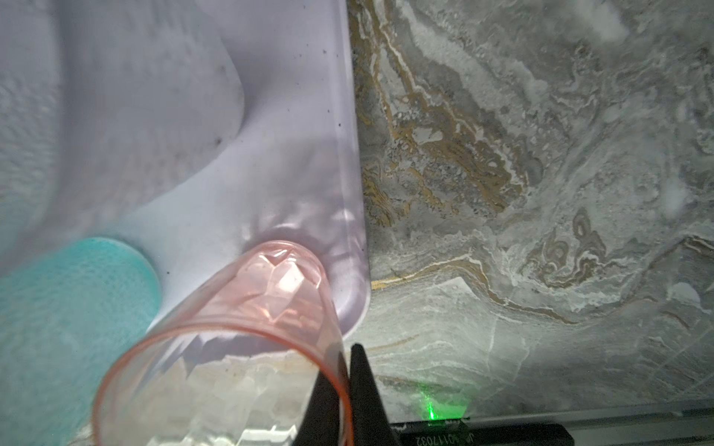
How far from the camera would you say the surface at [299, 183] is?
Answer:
12.9 cm.
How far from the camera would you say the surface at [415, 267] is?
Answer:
14.9 cm.
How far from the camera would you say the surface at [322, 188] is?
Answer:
12.9 cm.
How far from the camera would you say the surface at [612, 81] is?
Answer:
12.9 cm.
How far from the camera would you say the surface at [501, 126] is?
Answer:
13.1 cm.
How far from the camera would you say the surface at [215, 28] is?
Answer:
10.8 cm.
